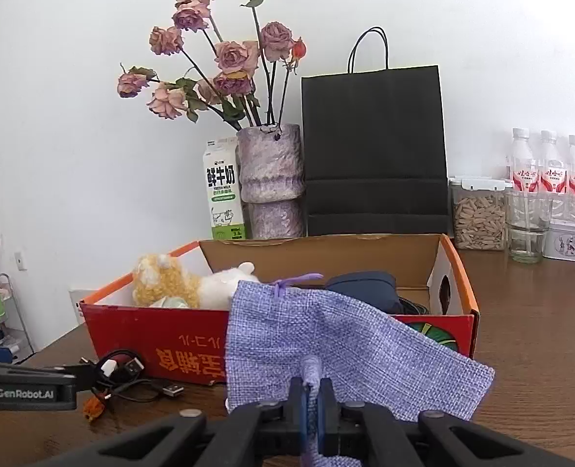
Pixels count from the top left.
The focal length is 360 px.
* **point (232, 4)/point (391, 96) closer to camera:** point (391, 96)
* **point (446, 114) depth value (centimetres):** 64.9
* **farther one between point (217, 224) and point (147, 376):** point (217, 224)
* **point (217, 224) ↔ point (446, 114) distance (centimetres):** 52.5
